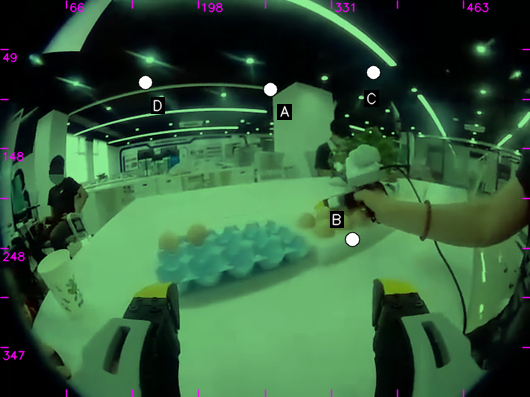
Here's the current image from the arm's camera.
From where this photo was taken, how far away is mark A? 372 centimeters.
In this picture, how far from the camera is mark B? 29 centimeters.
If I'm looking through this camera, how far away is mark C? 248 centimeters.
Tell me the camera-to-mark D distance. 224 centimeters.
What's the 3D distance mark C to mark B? 406 centimeters.
